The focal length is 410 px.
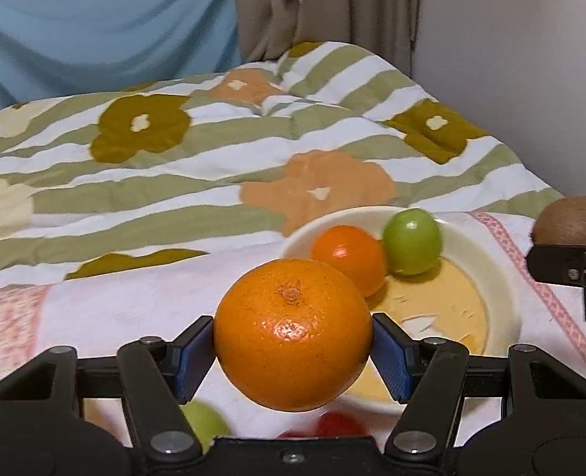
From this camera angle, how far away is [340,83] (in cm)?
105.6

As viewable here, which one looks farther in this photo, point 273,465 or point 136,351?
point 136,351

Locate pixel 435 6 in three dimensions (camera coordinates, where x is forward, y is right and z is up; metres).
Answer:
(1.162, 0.477, 0.771)

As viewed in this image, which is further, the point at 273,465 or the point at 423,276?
the point at 423,276

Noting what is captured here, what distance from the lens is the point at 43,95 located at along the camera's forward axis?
124.3cm

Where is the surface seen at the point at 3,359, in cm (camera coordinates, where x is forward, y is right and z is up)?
(28.4, -25.4, -10.8)

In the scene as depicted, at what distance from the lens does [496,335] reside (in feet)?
0.925

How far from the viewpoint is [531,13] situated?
80.4cm

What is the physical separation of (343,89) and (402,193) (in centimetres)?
45.3

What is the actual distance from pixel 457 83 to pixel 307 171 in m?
0.750

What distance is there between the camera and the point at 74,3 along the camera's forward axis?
109.6 cm

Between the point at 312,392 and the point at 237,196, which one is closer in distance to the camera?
the point at 312,392

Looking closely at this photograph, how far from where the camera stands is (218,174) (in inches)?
31.18

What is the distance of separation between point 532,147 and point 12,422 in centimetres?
118.1

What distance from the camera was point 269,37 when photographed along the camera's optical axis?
1.180 m

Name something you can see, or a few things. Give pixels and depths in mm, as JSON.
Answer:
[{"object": "cream plate", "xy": [502, 289], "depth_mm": 302}, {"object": "green apple", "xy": [413, 242], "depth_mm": 324}, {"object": "pink-trimmed cloth", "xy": [124, 305], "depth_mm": 335}, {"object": "big orange", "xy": [291, 336], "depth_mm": 123}]

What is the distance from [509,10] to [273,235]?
884 mm

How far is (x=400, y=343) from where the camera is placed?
117mm
